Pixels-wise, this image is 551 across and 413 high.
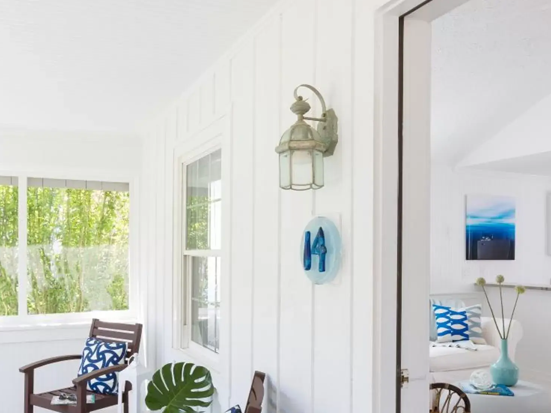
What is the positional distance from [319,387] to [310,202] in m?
0.71

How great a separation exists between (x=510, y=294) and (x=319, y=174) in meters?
4.77

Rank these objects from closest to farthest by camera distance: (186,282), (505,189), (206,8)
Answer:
1. (206,8)
2. (186,282)
3. (505,189)

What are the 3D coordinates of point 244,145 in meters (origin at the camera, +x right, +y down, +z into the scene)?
(-0.16, -0.29, 2.71)

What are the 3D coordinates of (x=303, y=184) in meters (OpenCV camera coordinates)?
(0.09, -0.08, 2.05)

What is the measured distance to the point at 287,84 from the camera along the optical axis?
2.37m

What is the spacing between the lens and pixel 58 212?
15.2ft

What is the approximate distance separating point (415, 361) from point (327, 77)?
1055mm

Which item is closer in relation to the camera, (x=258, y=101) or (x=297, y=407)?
(x=297, y=407)

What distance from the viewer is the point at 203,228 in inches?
137

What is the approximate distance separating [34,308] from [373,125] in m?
3.76

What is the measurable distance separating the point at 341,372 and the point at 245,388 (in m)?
0.90

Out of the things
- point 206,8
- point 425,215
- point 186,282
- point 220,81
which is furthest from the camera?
point 186,282

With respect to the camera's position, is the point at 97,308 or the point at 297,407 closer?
the point at 297,407

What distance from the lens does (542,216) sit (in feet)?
21.9

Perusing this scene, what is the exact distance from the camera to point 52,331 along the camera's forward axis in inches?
172

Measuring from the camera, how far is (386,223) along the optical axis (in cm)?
180

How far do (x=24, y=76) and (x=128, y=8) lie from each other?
1126mm

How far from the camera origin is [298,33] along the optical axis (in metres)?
2.29

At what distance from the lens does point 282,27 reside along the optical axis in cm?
242

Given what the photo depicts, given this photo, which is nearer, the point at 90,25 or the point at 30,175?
the point at 90,25

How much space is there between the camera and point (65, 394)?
12.2 ft

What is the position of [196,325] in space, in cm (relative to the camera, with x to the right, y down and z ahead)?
(-54, 81, 362)
